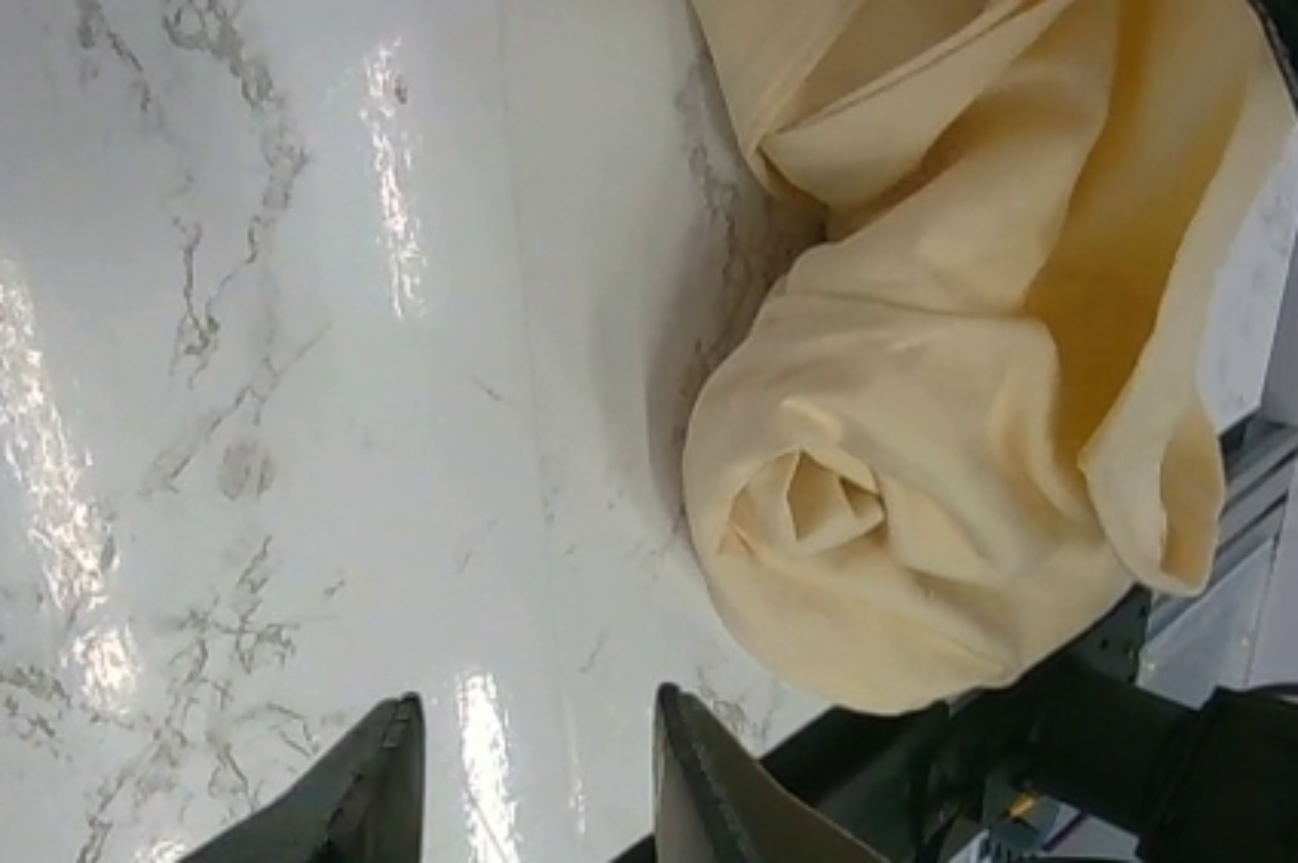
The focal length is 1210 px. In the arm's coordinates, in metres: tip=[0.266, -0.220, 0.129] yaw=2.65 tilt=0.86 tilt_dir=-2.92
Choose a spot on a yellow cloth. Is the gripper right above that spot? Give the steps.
Yellow cloth: at (981, 50)
Spot straight below the gripper: (132, 497)
Gap right in the picture ≈ 0.164 m
Gap up in the picture ≈ 0.083 m
Picture right, in the arm's axes = (cos(yaw), sin(yaw)) = (cos(2.65), sin(2.65)) = (-0.882, 0.472)
Picture up, in the arm's axes = (-sin(yaw), cos(yaw)) = (-0.472, -0.882)
Move = gap right * picture right + gap up * picture up = 0.164 * (-0.882, 0.472) + 0.083 * (-0.472, -0.882) = (-0.184, 0.004) m
New position = tip + move = (0.266, -0.220) + (-0.184, 0.004) = (0.082, -0.216) m
Distance to move = sqrt((-0.184)^2 + 0.004^2) = 0.184 m
Lined up (within 0.02 m)? 0.184 >= 0.02, so no
